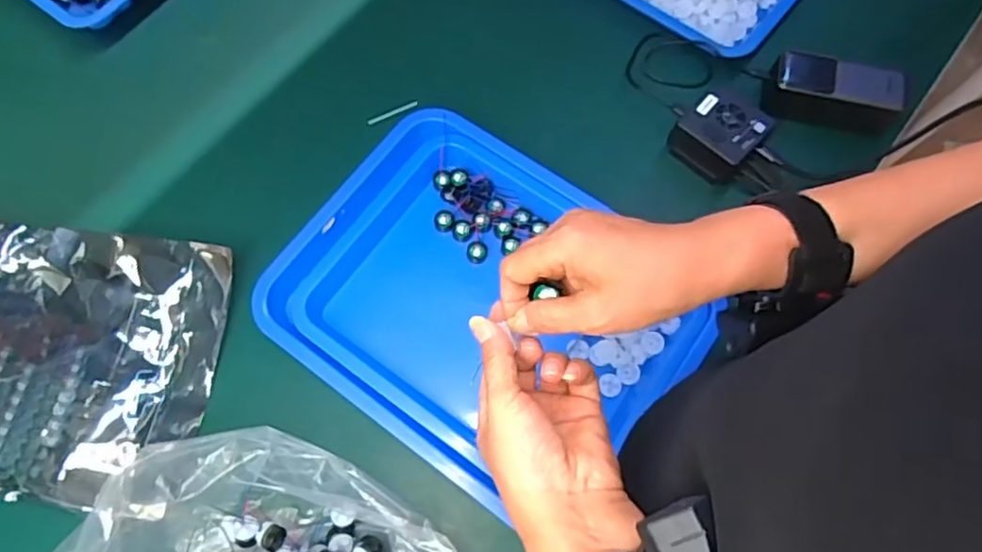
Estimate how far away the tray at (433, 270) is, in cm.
60.2
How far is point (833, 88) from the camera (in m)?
0.635
